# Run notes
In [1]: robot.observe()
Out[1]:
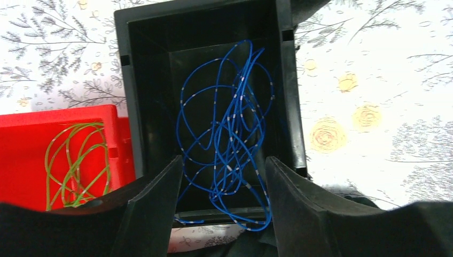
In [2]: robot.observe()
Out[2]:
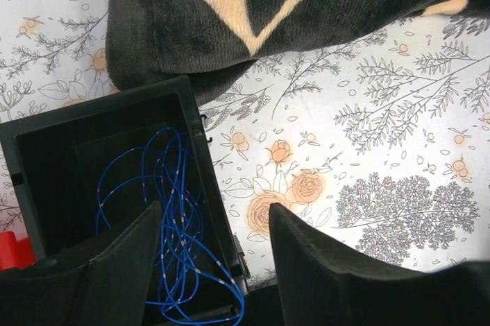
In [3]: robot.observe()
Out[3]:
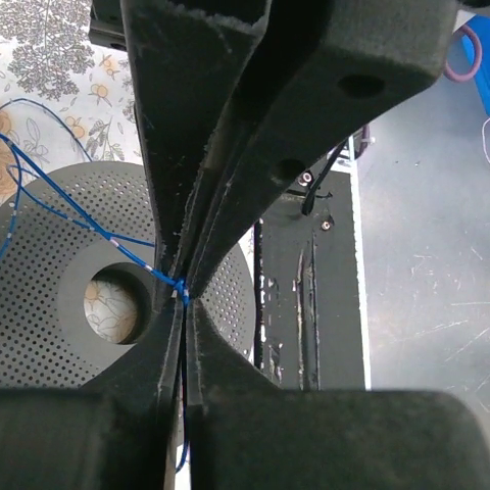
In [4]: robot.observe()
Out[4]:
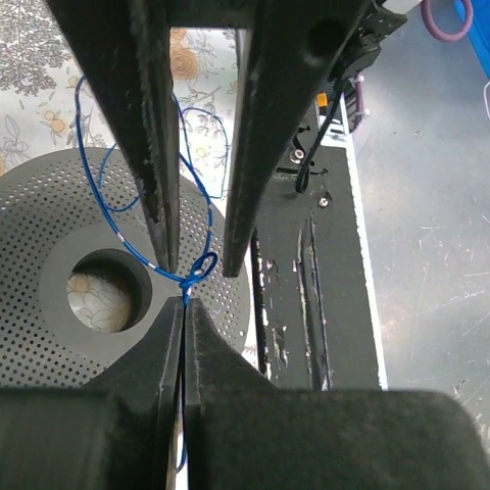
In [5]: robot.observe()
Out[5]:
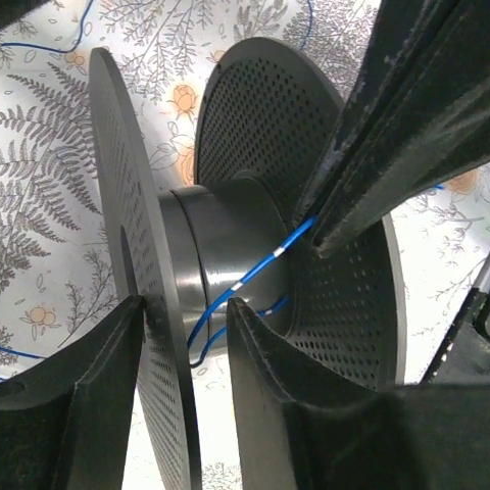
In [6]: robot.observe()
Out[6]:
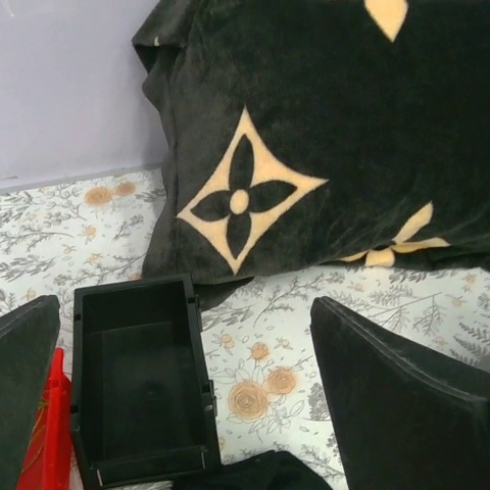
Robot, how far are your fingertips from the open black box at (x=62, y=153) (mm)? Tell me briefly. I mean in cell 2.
About 147 mm from the open black box at (x=62, y=153).
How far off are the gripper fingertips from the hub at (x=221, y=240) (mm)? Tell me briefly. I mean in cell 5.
About 35 mm.
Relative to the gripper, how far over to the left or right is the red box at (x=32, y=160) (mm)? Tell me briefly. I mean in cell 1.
Best guess: 175 mm to the left.
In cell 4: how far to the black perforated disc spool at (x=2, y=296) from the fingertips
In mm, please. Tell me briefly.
roughly 156 mm
